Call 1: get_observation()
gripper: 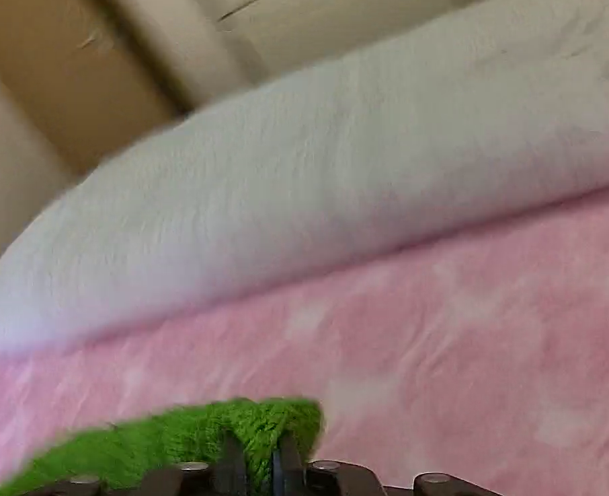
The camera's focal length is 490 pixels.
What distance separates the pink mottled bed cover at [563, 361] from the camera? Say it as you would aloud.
Thirty-six centimetres.
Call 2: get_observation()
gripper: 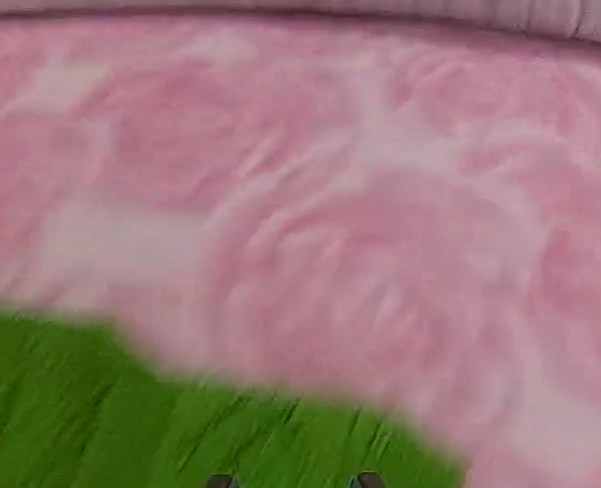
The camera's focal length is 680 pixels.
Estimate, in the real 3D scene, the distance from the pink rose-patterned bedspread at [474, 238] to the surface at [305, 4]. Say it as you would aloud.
Twenty centimetres.
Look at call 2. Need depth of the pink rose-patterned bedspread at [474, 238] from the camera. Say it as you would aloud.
Twenty-six centimetres.
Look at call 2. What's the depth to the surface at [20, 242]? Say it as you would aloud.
Twenty-six centimetres.
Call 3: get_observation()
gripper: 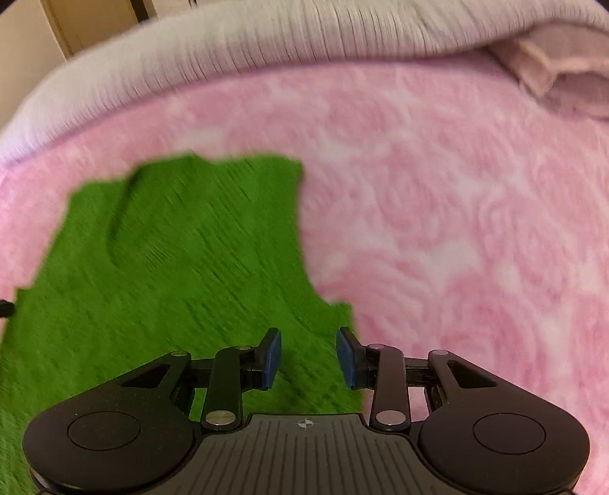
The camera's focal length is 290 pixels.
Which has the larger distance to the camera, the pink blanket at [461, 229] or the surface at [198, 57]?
The surface at [198, 57].
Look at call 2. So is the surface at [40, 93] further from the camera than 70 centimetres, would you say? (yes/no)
No.
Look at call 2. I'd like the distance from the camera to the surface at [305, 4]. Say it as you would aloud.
Thirty-nine centimetres.
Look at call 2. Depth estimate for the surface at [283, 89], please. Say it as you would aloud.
Thirty-three centimetres.
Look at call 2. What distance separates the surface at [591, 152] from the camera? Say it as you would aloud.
Twenty-nine centimetres.
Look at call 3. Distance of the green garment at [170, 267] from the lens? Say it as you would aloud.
Twenty-two centimetres.
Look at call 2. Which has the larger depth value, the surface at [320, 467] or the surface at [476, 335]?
The surface at [476, 335].
